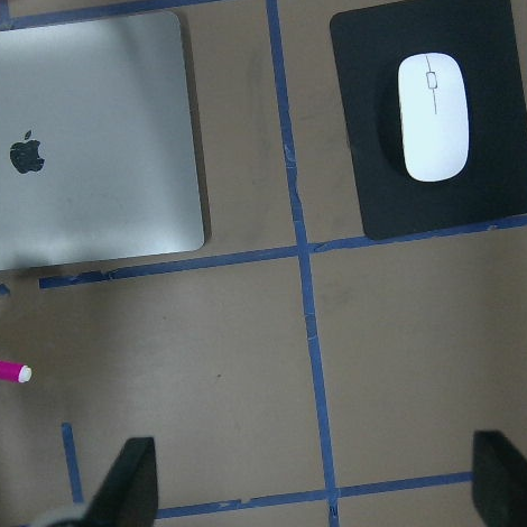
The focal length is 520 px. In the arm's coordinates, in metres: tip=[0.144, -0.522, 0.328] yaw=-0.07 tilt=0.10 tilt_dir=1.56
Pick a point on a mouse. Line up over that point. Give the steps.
Mouse: pixel (434, 102)
Going straight down, the gripper lands at: (289, 313)
Gap right in the image ≈ 0.130 m
Gap up in the image ≈ 0.185 m
Image right, in the arm's axes = (cos(yaw), sin(yaw)) = (cos(-0.07), sin(-0.07)) = (0.998, -0.070)
Image up, in the arm's axes = (-sin(yaw), cos(yaw)) = (0.070, 0.998)
Move = gap right × image right + gap up × image up = 0.130 × (0.998, -0.070) + 0.185 × (0.070, 0.998) = (0.143, 0.176) m
Target = tip + move = (0.144, -0.522) + (0.143, 0.176) = (0.287, -0.346) m
Distance to move = √(0.143² + 0.176²) = 0.227 m
Lined up already (within 0.02 m)? 0.227 ≥ 0.02, so no
